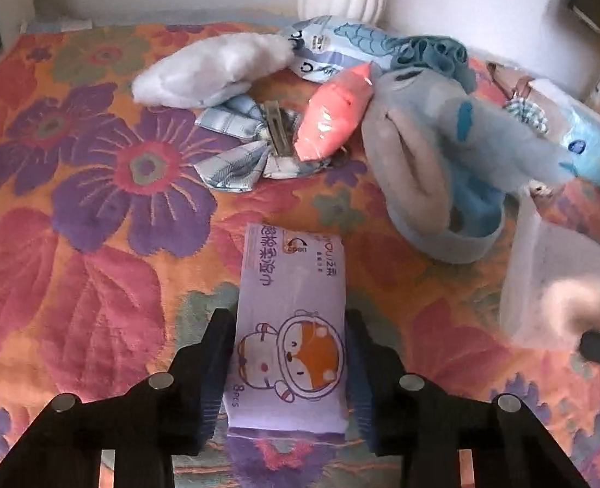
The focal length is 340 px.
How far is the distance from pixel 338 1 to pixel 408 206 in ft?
0.74

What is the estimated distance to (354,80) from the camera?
153 millimetres

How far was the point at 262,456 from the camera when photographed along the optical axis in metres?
0.10

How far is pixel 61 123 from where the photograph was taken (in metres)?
0.17

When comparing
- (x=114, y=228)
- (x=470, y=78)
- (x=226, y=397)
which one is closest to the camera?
(x=226, y=397)

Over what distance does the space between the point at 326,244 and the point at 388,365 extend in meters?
0.05

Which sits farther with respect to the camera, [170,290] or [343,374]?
[170,290]

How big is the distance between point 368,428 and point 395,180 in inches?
3.75

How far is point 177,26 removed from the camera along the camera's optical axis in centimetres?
26.2

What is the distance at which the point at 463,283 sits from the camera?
15.4 cm

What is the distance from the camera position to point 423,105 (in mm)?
142

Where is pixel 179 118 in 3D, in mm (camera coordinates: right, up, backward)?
(-74, 78, -188)

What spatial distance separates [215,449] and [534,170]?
0.17 meters

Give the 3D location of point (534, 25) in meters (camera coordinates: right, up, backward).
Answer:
(0.415, 0.369, -0.378)

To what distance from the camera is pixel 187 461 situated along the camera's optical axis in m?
0.09

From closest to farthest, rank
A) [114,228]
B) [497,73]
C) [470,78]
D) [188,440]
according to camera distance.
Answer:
[188,440] → [114,228] → [470,78] → [497,73]

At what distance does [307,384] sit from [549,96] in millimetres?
330

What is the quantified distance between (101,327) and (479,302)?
0.17 m

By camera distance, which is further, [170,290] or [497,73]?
[497,73]

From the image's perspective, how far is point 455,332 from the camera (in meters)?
0.14

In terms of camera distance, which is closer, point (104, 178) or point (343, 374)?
point (343, 374)

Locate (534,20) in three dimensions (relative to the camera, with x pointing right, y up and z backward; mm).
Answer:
(410, 373, -370)

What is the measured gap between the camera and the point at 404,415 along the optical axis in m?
0.07
